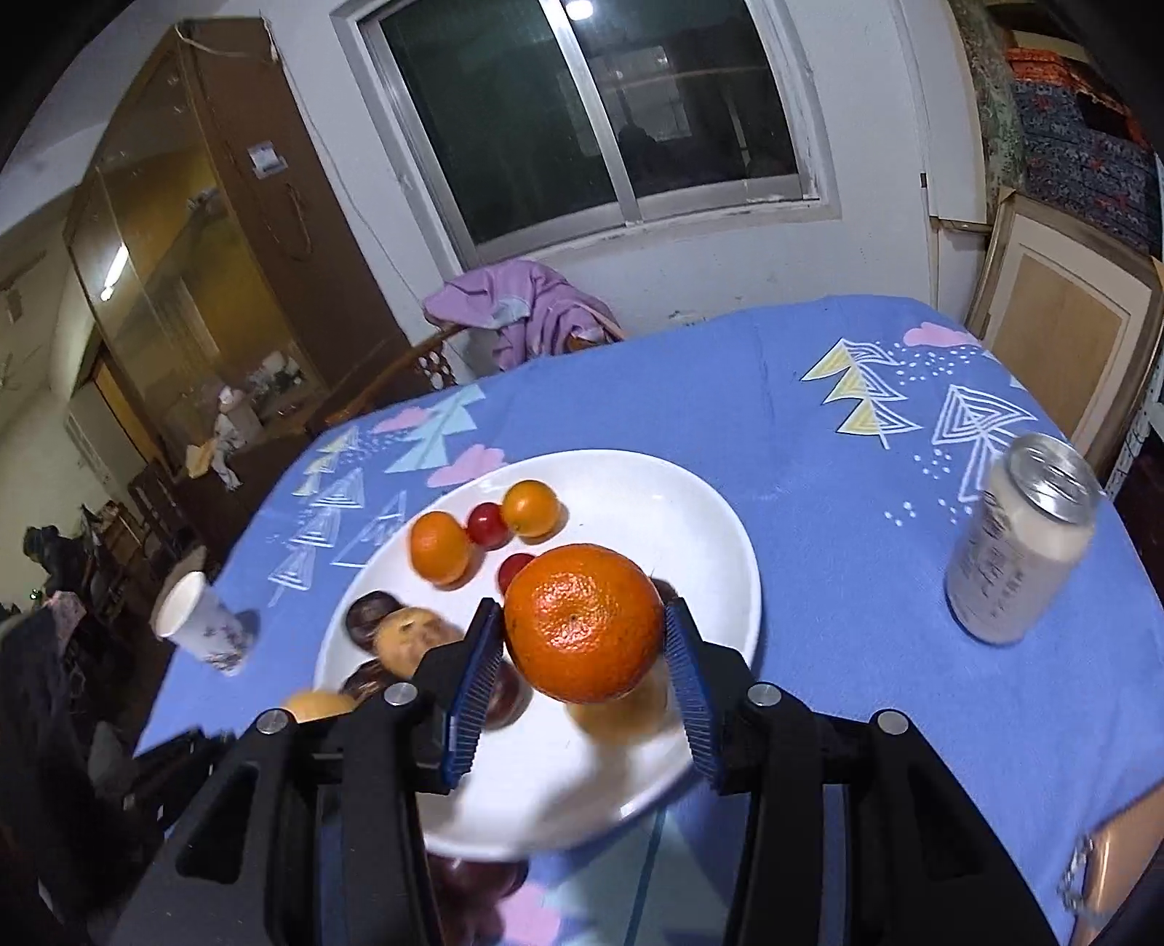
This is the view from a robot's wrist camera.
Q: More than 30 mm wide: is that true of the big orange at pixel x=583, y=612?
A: Yes.
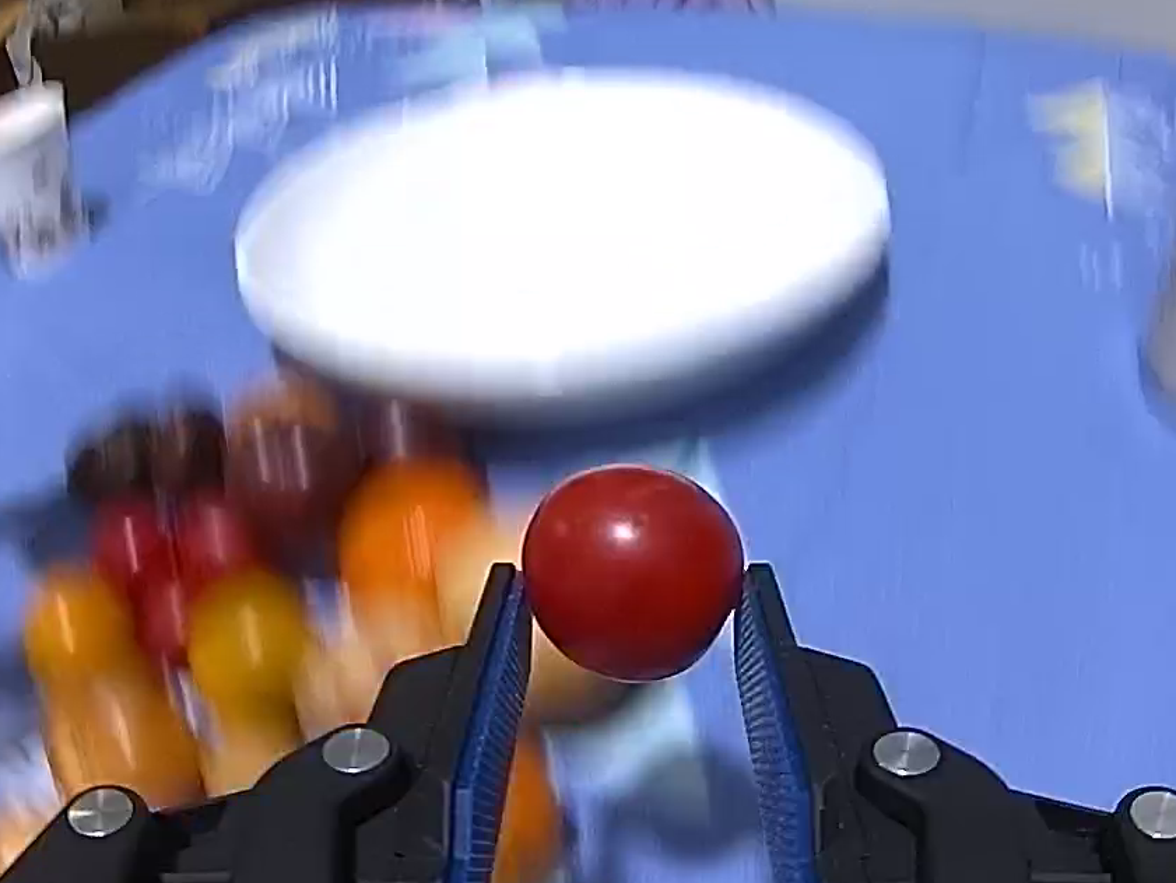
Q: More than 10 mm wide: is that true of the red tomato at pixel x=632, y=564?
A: Yes.
